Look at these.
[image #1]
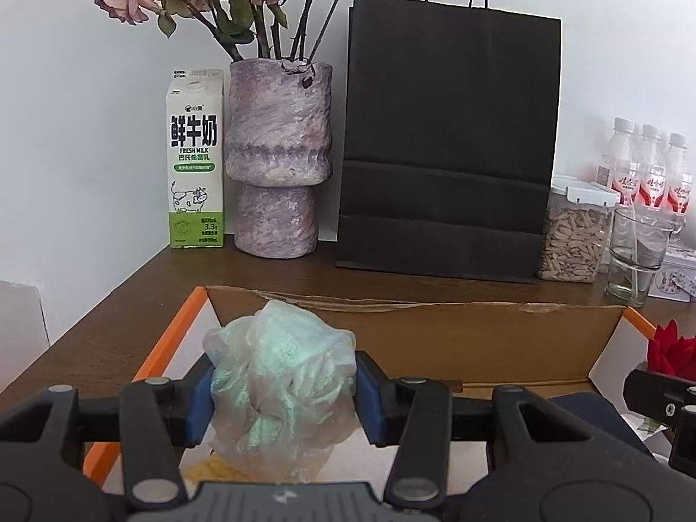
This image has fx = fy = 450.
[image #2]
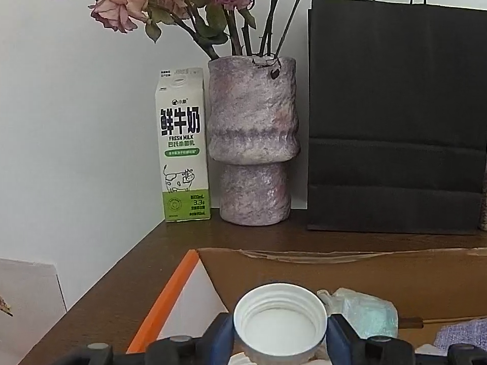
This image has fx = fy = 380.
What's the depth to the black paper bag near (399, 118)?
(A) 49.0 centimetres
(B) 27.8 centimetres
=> A
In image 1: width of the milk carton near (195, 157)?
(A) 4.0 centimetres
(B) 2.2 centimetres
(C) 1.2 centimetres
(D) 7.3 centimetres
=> D
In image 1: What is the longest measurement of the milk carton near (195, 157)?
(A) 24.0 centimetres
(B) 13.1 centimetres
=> A
